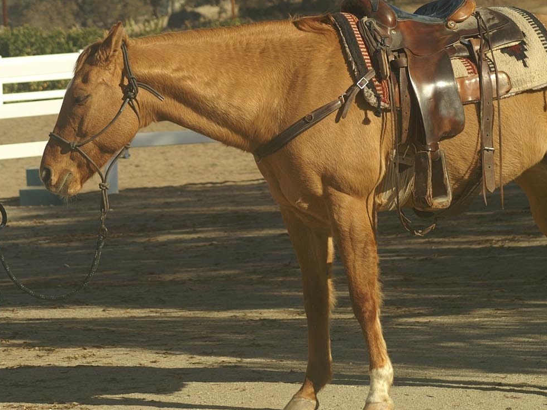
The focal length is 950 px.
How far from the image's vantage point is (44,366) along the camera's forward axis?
577 centimetres

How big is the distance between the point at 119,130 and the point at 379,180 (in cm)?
125

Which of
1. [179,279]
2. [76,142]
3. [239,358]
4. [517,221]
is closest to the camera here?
[76,142]

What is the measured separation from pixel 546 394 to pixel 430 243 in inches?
181

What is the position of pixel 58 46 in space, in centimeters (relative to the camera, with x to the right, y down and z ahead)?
(-796, -589, 3508)

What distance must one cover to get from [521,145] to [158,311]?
11.0 feet

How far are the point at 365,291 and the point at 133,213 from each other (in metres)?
7.47

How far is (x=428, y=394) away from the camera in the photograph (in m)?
4.91

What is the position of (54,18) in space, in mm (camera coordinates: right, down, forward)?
(-15321, -13035, 66160)

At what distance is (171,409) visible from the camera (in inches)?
190

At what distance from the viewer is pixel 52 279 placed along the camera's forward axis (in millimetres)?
8506

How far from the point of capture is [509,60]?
16.1 ft

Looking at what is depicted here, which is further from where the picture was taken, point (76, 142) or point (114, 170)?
point (114, 170)

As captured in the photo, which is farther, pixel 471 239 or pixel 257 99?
pixel 471 239

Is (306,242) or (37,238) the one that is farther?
(37,238)

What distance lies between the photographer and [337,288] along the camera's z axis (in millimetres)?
7803

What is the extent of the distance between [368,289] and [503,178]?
1014 mm

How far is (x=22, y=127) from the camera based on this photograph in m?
19.3

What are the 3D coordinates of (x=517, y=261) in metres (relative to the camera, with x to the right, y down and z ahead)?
(2.13, 0.49, 8.37)

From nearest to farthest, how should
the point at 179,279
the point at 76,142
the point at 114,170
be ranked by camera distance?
the point at 76,142 < the point at 179,279 < the point at 114,170

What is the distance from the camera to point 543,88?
496cm

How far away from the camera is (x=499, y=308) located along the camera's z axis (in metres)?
6.77

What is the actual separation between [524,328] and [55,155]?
332 centimetres
